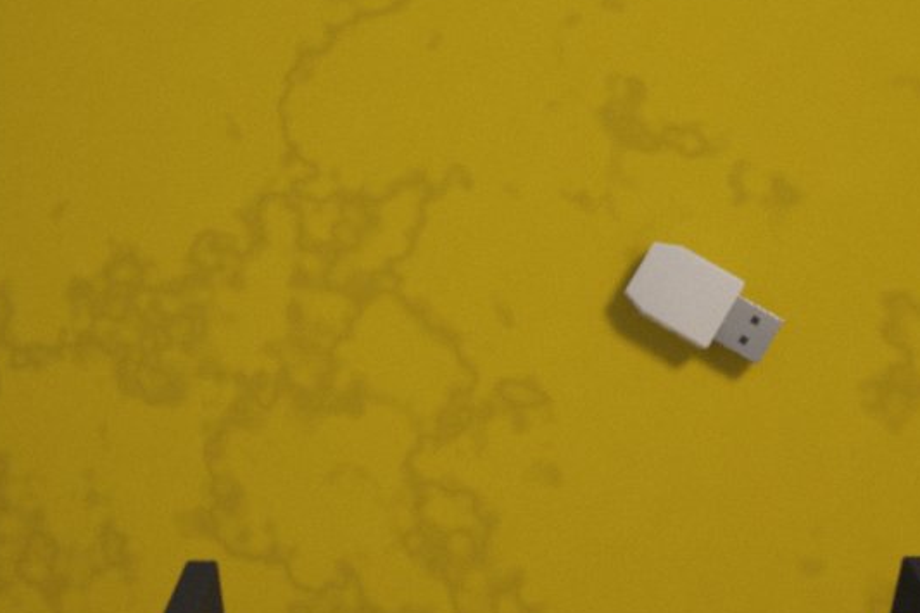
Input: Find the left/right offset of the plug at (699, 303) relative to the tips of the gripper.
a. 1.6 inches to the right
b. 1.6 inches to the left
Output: a
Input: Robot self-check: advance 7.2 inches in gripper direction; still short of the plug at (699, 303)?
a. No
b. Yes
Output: a
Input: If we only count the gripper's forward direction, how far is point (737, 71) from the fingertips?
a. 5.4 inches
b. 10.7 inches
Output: a
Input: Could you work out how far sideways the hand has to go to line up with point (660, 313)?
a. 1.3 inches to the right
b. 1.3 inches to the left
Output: a
